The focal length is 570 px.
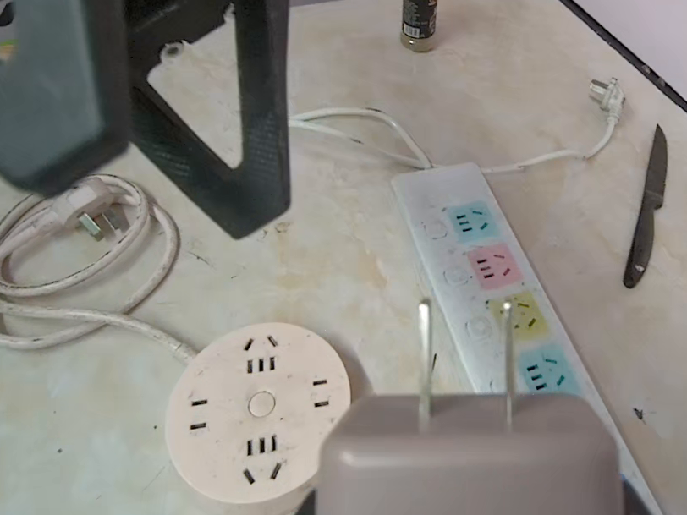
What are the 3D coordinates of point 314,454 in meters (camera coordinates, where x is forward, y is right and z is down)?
(0.338, -0.012, 0.100)

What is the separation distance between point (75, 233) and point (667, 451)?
0.441 meters

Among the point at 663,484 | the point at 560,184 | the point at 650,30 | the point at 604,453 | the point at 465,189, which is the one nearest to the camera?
the point at 604,453

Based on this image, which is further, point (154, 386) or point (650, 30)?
point (650, 30)

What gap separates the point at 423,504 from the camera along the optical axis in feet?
0.255

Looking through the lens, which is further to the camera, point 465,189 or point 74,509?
point 465,189

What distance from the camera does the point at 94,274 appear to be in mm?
437

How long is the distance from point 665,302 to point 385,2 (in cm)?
46.5

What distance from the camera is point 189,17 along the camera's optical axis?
16.2cm

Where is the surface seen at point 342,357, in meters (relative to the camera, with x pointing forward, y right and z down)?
(0.405, 0.003, 0.061)

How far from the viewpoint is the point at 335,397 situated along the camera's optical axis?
1.174 ft

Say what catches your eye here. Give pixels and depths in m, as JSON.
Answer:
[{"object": "strip", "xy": [473, 287], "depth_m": 0.399}, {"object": "peach plug", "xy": [468, 498], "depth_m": 0.077}]

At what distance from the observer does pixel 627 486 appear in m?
0.085

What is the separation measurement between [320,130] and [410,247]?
0.148 metres

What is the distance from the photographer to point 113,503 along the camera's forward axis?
1.183ft

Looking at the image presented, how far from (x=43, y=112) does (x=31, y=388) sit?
0.356m

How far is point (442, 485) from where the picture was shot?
7.7 centimetres

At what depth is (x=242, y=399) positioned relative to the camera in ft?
1.180
